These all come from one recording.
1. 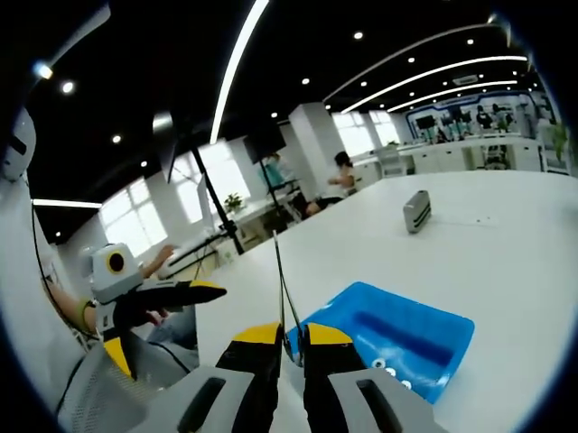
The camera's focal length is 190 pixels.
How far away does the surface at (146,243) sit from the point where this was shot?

3516 millimeters

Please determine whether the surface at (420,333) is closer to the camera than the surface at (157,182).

yes

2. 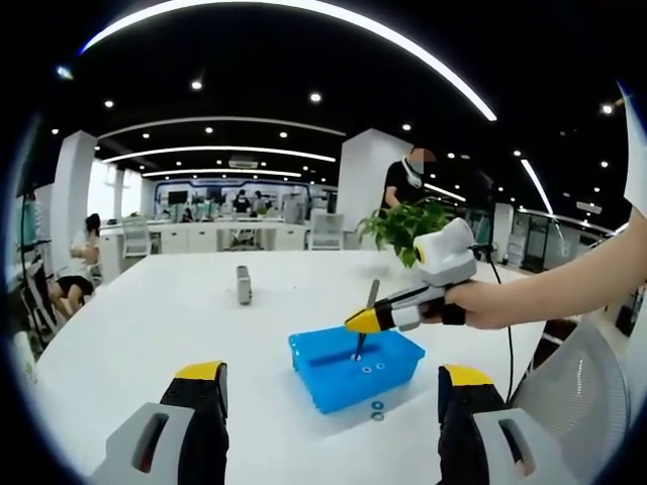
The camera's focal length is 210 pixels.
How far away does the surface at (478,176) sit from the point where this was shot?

1567 millimeters

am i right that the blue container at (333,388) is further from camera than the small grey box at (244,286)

no

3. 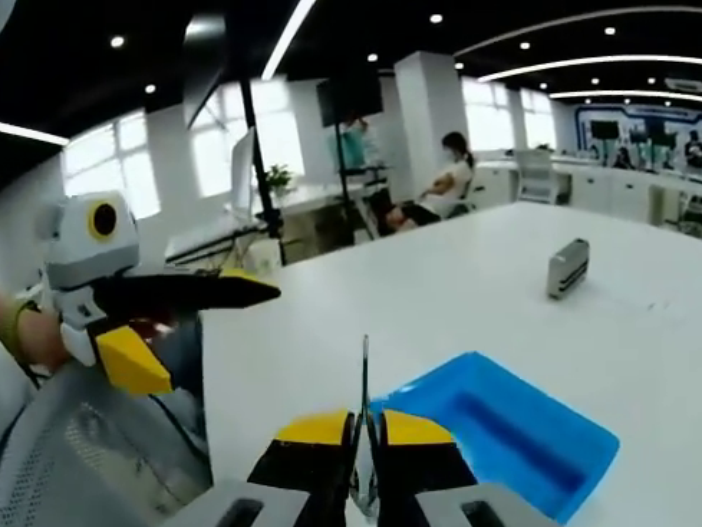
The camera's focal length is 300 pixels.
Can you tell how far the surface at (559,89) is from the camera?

4596 millimeters

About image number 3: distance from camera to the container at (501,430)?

210 millimeters

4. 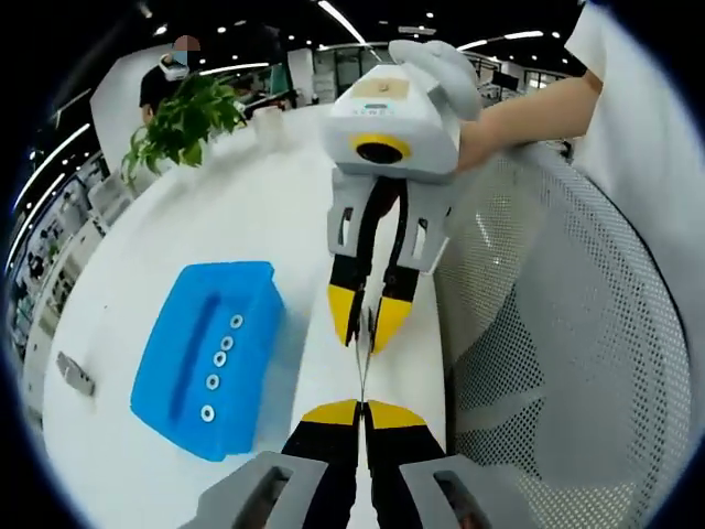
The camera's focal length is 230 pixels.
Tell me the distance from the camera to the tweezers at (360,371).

182 millimeters

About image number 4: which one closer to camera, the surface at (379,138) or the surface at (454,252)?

the surface at (379,138)

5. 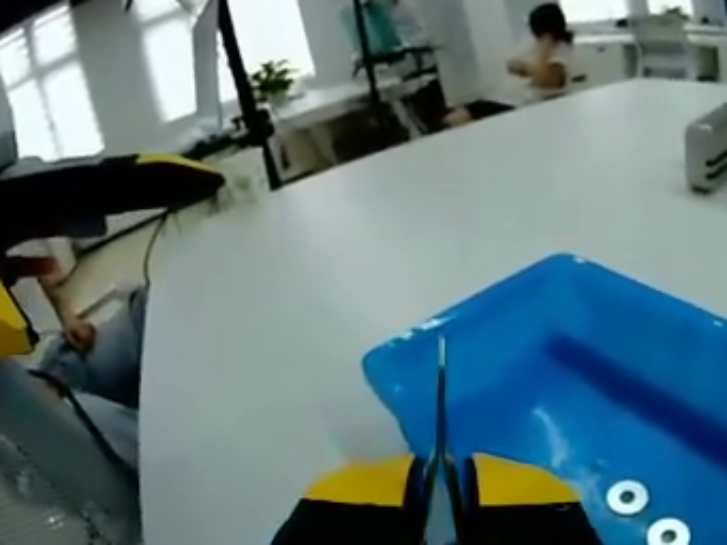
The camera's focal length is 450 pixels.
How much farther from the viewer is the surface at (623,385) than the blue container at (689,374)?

33 millimeters

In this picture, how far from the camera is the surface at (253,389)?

279 millimeters

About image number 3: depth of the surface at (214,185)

3949 millimeters

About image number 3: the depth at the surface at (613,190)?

1695 millimeters

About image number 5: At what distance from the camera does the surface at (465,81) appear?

4431 millimeters

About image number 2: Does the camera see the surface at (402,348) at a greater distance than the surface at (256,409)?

yes

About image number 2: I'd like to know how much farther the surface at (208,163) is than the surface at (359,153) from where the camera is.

1294 millimeters

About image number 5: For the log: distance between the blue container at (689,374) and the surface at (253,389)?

245 millimeters

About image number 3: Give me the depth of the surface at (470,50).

3532 millimeters

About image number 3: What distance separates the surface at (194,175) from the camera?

3807 millimeters

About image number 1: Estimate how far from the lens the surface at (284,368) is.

199 millimeters

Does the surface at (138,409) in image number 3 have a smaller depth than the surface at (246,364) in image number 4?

no

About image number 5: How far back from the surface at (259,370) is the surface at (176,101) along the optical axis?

3552 millimeters

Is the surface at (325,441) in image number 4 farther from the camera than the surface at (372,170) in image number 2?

no

